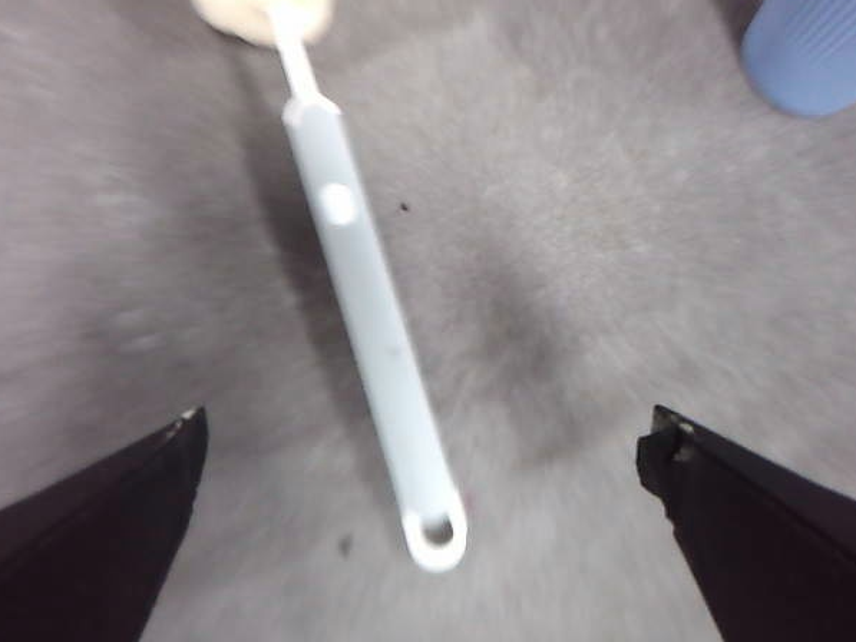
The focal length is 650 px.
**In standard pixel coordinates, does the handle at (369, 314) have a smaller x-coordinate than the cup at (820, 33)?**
yes

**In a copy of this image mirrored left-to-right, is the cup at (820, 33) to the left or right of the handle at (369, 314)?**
left

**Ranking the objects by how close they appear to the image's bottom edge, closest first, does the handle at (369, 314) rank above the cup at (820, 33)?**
yes

